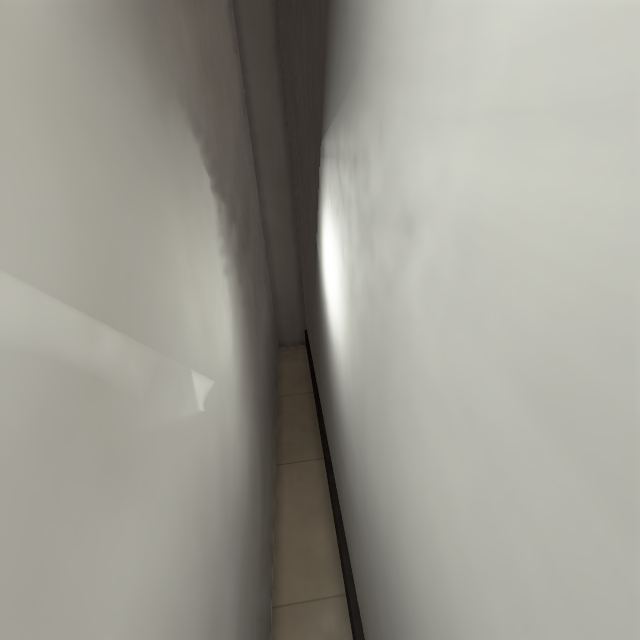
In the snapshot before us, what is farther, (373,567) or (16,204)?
(373,567)

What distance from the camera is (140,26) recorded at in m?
0.386

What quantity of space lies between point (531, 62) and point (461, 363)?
11.4 centimetres

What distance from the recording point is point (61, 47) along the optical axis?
23.3 cm

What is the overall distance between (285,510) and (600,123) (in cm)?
129.8

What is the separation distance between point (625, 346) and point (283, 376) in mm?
1968

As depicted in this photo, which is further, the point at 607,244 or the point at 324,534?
the point at 324,534

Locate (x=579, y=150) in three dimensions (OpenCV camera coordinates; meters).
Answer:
(0.067, -0.044, 0.080)

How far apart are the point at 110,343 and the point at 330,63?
0.409 meters

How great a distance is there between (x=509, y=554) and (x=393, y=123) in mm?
240

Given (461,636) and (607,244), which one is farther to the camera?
(461,636)

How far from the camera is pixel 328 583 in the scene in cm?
90.1

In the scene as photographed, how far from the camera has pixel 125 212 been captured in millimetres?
300

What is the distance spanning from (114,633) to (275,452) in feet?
4.004

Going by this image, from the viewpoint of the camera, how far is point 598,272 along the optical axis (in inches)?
3.09

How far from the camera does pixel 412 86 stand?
170 mm

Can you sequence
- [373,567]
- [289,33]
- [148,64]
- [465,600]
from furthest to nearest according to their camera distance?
[289,33] > [373,567] > [148,64] > [465,600]

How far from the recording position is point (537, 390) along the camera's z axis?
10.3 centimetres

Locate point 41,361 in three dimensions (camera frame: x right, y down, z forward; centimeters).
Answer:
(-16.6, 2.5, 18.4)

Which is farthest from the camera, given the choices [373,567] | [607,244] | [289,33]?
[289,33]

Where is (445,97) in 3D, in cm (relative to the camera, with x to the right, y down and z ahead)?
(5.6, -10.0, 13.9)

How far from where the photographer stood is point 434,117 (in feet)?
0.493

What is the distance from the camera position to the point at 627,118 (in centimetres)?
6.8
